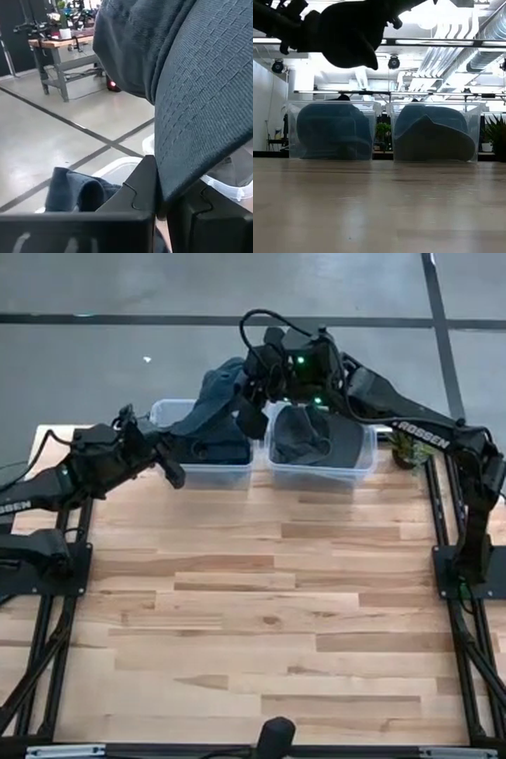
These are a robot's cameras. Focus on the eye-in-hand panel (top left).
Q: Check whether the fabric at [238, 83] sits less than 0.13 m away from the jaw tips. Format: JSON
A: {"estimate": true}
